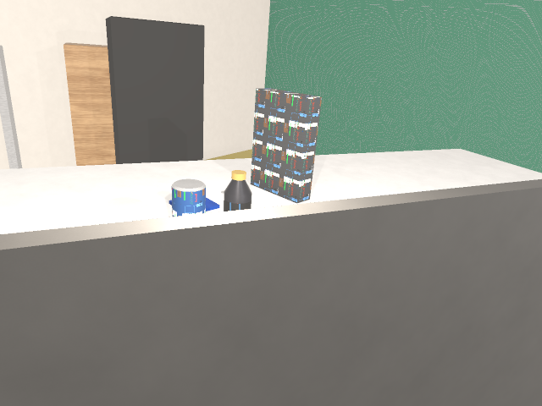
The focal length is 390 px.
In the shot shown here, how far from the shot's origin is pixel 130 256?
0.789 feet

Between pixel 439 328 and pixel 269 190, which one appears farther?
pixel 269 190

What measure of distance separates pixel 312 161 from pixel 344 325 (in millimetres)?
737

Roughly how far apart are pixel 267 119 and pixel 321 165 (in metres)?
0.424

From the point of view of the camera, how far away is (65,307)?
235mm

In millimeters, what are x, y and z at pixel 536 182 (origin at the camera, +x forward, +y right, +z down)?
(414, 279, -22)

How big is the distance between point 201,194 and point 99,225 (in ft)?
1.723

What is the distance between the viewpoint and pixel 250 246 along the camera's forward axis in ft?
0.902

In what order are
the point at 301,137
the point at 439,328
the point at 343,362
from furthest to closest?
the point at 301,137 > the point at 439,328 > the point at 343,362

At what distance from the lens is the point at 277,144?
1063 mm

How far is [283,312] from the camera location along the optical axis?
12.24 inches

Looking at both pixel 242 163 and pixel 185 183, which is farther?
pixel 242 163

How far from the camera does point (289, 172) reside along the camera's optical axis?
1.054 m

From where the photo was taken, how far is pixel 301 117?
98.4 centimetres

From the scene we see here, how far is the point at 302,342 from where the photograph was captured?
33.3 centimetres

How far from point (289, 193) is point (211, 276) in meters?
0.809

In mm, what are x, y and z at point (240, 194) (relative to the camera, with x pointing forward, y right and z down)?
(793, -61, -16)
